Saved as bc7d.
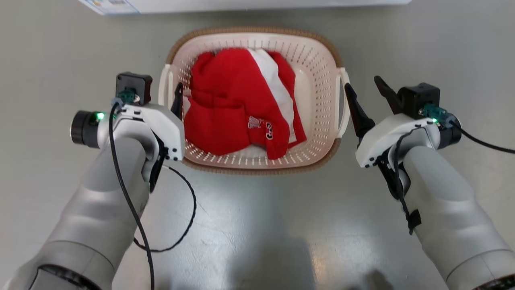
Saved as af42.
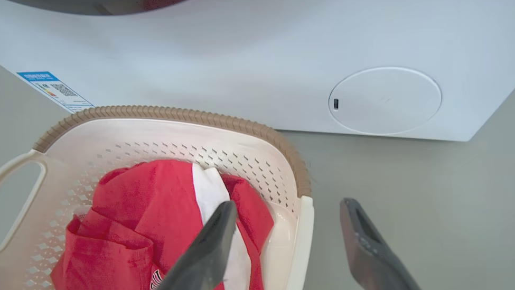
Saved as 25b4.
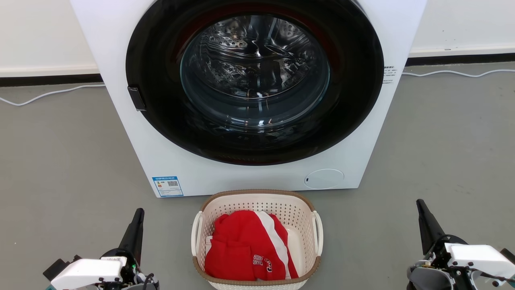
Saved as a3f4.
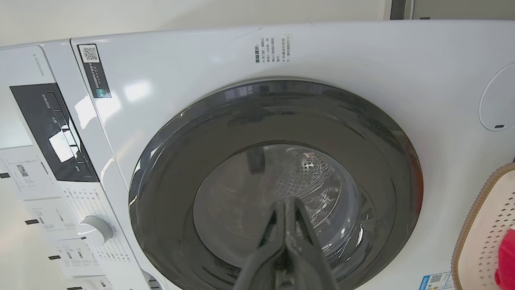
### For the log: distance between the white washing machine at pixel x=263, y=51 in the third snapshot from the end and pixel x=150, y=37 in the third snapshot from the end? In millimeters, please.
Around 102 millimeters.

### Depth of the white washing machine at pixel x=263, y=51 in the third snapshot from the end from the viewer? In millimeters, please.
I'd estimate 218 millimeters.

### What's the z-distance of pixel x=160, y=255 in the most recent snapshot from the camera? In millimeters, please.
About 451 millimeters from the camera.

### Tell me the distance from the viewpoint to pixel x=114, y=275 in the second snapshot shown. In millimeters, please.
I'd say 246 millimeters.

